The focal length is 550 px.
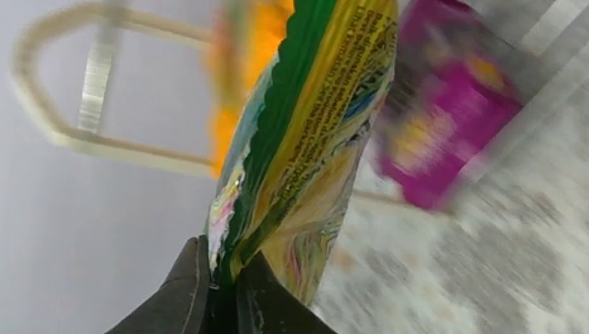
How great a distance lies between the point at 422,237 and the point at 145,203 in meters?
0.35

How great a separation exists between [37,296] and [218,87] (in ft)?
1.45

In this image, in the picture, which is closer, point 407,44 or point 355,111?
point 355,111

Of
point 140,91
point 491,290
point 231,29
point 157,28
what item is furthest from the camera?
point 140,91

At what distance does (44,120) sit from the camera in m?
0.41

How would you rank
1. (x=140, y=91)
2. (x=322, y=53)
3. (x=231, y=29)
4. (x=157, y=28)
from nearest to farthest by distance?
(x=322, y=53)
(x=231, y=29)
(x=157, y=28)
(x=140, y=91)

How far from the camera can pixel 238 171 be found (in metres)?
0.11

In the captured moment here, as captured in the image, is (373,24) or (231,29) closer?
(373,24)

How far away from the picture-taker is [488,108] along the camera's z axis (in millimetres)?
439

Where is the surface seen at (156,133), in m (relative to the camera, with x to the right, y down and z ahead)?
(-0.180, -0.043, 0.691)

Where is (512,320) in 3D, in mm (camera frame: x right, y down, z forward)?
(173, 124, 458)

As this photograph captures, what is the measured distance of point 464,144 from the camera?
1.516 feet

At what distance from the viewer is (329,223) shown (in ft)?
0.48

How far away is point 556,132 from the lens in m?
0.46

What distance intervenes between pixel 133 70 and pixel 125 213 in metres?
0.19

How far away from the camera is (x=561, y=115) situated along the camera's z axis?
0.46 meters

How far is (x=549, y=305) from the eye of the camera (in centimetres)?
43.1

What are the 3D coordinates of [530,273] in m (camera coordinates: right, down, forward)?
(0.184, 0.085, 0.454)

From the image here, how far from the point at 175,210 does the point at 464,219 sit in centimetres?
37.4

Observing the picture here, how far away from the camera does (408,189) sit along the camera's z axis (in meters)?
0.51

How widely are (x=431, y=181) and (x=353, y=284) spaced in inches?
9.68

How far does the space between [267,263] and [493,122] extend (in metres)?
0.37

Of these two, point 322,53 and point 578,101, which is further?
point 578,101
